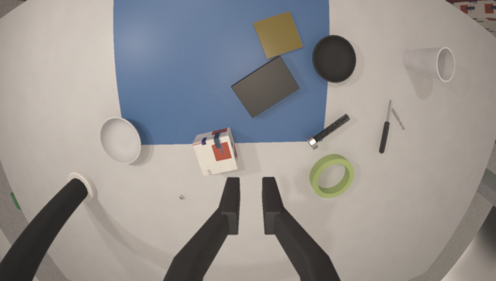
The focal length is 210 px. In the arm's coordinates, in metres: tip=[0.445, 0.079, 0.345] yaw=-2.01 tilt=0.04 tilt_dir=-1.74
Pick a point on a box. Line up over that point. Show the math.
Box: at (265, 86)
Going straight down, the gripper lands at: (244, 105)
Error right in the image ≈ 0.037 m
Error up in the image ≈ 0.037 m
Image right, in the arm's axes = (cos(yaw), sin(yaw)) = (cos(-2.01), sin(-2.01)) = (-0.425, -0.905)
Image up, in the arm's axes = (-sin(yaw), cos(yaw)) = (0.905, -0.425)
Move = error right · image right + error up · image up = 0.037 · (-0.425, -0.905) + 0.037 · (0.905, -0.425) = (0.018, -0.049) m
New position = tip + move = (0.445, 0.079) + (0.018, -0.049) = (0.463, 0.030) m
Distance to move = √(0.018² + (-0.049)²) = 0.052 m
Lined up already (within 0.02 m)? 0.052 ≥ 0.02, so no
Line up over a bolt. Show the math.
Bolt: at (326, 131)
Going straight down, the gripper lands at: (244, 105)
Error right in the image ≈ 0.158 m
Error up in the image ≈ -0.046 m
Image right, in the arm's axes = (cos(yaw), sin(yaw)) = (cos(-2.01), sin(-2.01)) = (-0.425, -0.905)
Image up, in the arm's axes = (-sin(yaw), cos(yaw)) = (0.905, -0.425)
Move = error right · image right + error up · image up = 0.158 · (-0.425, -0.905) + (-0.046) · (0.905, -0.425) = (-0.109, -0.123) m
New position = tip + move = (0.445, 0.079) + (-0.109, -0.123) = (0.336, -0.044) m
Distance to move = √((-0.109)² + (-0.123)²) = 0.164 m
Lined up already (within 0.02 m)? 0.164 ≥ 0.02, so no
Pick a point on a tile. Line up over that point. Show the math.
Tile: at (278, 34)
Going straight down, the gripper lands at: (244, 105)
Error right in the image ≈ 0.061 m
Error up in the image ≈ 0.129 m
Image right, in the arm's axes = (cos(yaw), sin(yaw)) = (cos(-2.01), sin(-2.01)) = (-0.425, -0.905)
Image up, in the arm's axes = (-sin(yaw), cos(yaw)) = (0.905, -0.425)
Move = error right · image right + error up · image up = 0.061 · (-0.425, -0.905) + 0.129 · (0.905, -0.425) = (0.091, -0.110) m
New position = tip + move = (0.445, 0.079) + (0.091, -0.110) = (0.536, -0.031) m
Distance to move = √(0.091² + (-0.110)²) = 0.143 m
Lined up already (within 0.02 m)? 0.143 ≥ 0.02, so no
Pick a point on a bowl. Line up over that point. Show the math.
Bowl: at (334, 58)
Going straight down, the gripper lands at: (244, 105)
Error right in the image ≈ 0.169 m
Error up in the image ≈ 0.092 m
Image right, in the arm's axes = (cos(yaw), sin(yaw)) = (cos(-2.01), sin(-2.01)) = (-0.425, -0.905)
Image up, in the arm's axes = (-sin(yaw), cos(yaw)) = (0.905, -0.425)
Move = error right · image right + error up · image up = 0.169 · (-0.425, -0.905) + 0.092 · (0.905, -0.425) = (0.011, -0.192) m
New position = tip + move = (0.445, 0.079) + (0.011, -0.192) = (0.456, -0.113) m
Distance to move = √(0.011² + (-0.192)²) = 0.192 m
Lined up already (within 0.02 m)? 0.192 ≥ 0.02, so no
